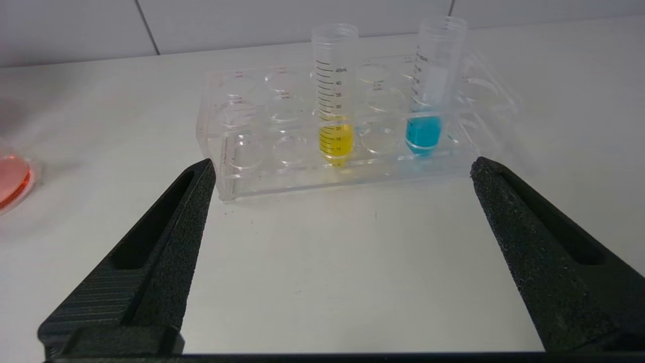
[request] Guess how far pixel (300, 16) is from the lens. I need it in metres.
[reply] 0.425 metres
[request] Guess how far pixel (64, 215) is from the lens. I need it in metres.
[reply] 0.274 metres
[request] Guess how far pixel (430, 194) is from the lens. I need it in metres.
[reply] 0.286 metres
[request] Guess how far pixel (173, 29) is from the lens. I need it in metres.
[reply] 0.415 metres
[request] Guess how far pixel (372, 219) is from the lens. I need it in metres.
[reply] 0.270 metres
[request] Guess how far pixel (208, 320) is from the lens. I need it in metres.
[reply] 0.219 metres
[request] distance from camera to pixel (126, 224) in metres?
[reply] 0.267 metres
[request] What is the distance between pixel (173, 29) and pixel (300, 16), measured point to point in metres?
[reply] 0.165 metres
